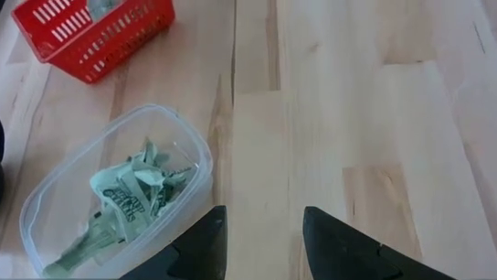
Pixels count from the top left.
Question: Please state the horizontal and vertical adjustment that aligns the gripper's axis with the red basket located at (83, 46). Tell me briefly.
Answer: It's 6.4 inches to the left and 2.7 inches up.

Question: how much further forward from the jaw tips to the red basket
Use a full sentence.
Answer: The approach-axis offset between the TCP and the red basket is 8.3 inches.

